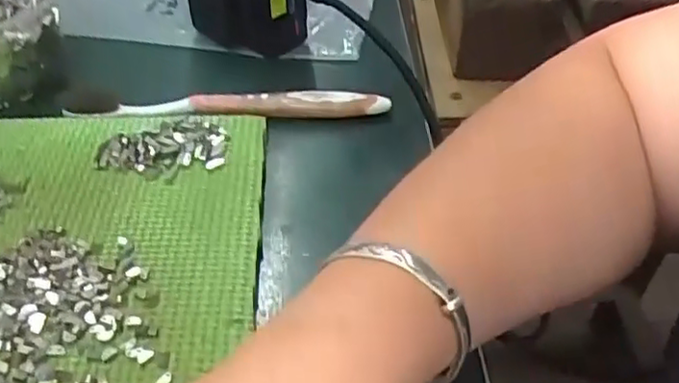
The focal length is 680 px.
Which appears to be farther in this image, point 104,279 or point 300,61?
point 300,61

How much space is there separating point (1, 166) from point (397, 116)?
0.711 feet

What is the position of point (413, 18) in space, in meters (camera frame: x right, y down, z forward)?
(0.058, -0.137, 0.542)

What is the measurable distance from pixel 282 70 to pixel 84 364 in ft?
0.82

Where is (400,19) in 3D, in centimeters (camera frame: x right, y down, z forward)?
(4.7, -13.1, 52.2)

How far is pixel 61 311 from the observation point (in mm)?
280

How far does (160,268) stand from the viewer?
30.1 centimetres

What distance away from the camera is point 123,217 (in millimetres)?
324

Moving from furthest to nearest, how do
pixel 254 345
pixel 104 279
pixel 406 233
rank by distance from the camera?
pixel 104 279 > pixel 406 233 > pixel 254 345

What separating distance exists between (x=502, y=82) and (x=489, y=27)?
5.4 cm

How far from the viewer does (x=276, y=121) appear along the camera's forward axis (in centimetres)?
39.3

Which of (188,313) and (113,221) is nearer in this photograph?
(188,313)

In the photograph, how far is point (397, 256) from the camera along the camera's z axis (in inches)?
8.26

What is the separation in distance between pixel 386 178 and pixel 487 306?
14.3 centimetres

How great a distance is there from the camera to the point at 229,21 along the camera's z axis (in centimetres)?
43.9

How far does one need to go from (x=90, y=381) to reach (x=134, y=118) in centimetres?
17.1

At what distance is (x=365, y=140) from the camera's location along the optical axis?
39.4 cm

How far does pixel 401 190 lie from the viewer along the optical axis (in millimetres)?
252

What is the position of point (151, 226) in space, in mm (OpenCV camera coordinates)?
(-88, 16, 319)

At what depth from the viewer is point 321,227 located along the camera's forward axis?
0.34 meters

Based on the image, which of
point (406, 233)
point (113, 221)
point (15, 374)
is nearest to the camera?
point (406, 233)

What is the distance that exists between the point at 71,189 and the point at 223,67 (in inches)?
6.40

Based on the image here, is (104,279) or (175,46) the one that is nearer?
(104,279)
